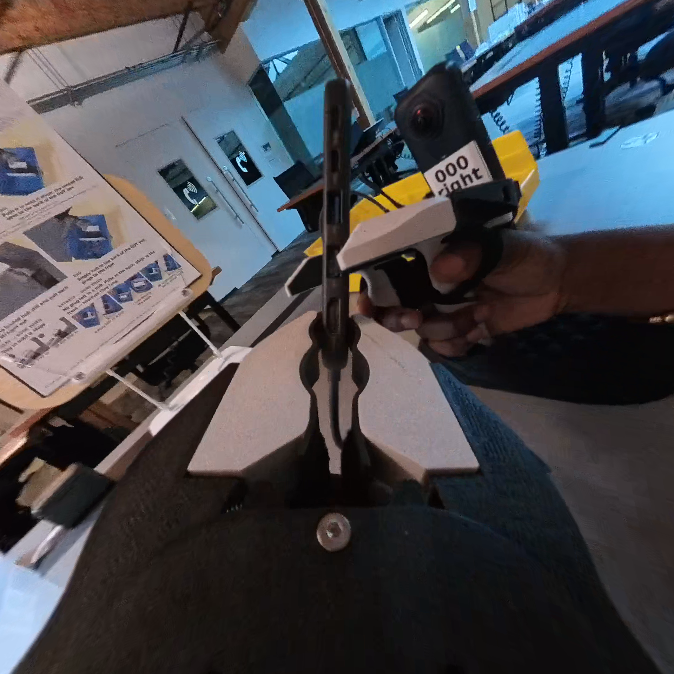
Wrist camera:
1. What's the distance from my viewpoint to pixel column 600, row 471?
~0.158 meters
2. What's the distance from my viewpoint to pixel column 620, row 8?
~0.982 meters
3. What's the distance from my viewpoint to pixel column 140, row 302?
~0.461 meters
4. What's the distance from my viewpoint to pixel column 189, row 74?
~4.264 meters
